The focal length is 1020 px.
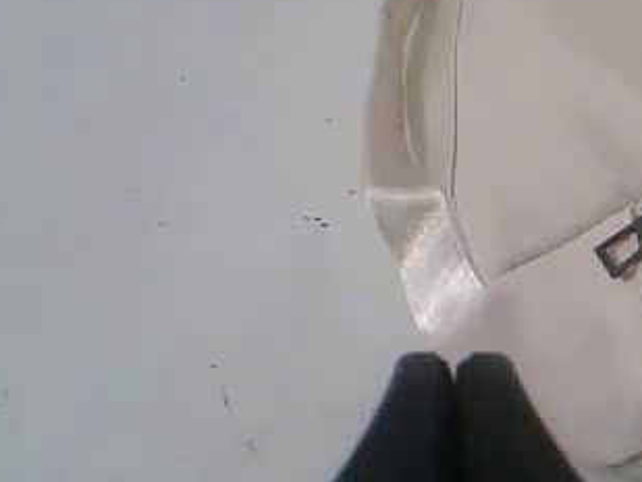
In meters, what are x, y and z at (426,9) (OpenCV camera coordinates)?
(0.035, -0.078, 0.338)

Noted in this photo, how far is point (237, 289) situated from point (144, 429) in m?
0.049

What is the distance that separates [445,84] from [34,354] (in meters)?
0.152

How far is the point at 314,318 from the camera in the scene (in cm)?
29.1

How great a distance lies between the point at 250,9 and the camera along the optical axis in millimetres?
402

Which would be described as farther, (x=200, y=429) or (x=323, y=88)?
(x=323, y=88)

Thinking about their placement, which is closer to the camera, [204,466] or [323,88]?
[204,466]

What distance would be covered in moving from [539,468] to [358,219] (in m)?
0.228

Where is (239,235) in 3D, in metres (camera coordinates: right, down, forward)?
(-0.024, -0.002, 0.317)

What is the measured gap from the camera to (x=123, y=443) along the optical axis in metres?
0.272

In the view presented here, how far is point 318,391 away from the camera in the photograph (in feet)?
0.896

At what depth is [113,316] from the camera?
0.989 ft

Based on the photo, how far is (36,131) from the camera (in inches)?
14.35

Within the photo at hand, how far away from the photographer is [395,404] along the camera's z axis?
10.3 centimetres

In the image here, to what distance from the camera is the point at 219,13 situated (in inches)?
15.89

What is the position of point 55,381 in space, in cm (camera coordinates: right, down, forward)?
(-7.0, 3.7, 28.8)

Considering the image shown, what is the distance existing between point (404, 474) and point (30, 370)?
0.724ft

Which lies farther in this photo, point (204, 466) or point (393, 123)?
point (393, 123)

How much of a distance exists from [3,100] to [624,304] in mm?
252

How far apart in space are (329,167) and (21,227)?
0.316 ft

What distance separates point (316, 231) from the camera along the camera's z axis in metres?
0.314
